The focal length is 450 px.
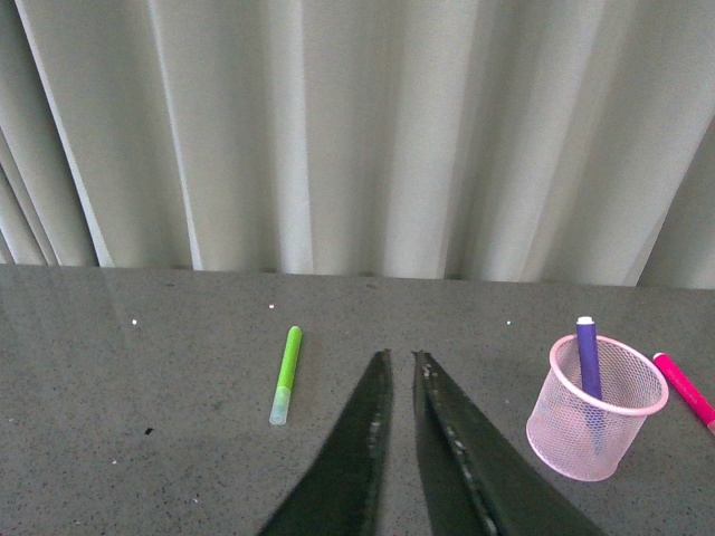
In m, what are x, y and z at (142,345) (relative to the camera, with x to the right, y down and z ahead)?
(-0.247, 0.082, 0.509)

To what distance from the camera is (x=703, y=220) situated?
63.1cm

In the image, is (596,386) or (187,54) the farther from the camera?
(187,54)

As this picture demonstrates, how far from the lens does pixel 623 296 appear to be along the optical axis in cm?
64.3

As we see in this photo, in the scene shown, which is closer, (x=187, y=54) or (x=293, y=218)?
(x=187, y=54)

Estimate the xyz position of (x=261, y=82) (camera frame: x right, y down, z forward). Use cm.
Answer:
(-11.5, -23.3, 53.7)

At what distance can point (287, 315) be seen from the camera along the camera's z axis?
567 mm

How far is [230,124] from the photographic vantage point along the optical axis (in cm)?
55.4

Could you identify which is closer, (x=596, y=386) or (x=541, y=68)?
(x=596, y=386)

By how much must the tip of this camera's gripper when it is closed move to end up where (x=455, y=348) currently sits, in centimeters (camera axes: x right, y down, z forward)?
(10.7, 6.7, 42.5)

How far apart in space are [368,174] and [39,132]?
1.350ft

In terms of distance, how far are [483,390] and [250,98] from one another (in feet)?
1.439

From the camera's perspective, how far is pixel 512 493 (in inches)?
2.37

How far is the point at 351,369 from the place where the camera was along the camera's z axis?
1.606 feet

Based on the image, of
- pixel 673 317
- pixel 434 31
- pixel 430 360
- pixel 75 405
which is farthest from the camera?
pixel 673 317

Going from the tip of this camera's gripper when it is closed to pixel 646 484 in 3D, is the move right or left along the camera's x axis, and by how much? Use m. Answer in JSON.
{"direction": "right", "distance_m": 0.244}

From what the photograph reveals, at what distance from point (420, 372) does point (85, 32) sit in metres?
0.582

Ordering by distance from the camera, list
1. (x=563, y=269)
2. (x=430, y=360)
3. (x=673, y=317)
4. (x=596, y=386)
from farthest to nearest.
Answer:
(x=563, y=269) > (x=673, y=317) > (x=596, y=386) > (x=430, y=360)

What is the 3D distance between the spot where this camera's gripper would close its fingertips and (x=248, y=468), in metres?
0.331

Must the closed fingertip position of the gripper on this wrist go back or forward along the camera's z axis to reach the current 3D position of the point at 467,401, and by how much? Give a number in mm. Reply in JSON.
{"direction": "back", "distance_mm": 21}

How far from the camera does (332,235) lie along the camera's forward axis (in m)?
0.620

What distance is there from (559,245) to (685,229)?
6.89 inches

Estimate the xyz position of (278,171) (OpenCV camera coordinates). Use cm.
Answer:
(-10.4, -13.6, 58.9)

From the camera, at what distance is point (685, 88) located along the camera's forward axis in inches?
20.10

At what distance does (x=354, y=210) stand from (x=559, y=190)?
0.276 meters

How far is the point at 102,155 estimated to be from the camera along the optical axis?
562mm

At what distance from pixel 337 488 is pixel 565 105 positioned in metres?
0.555
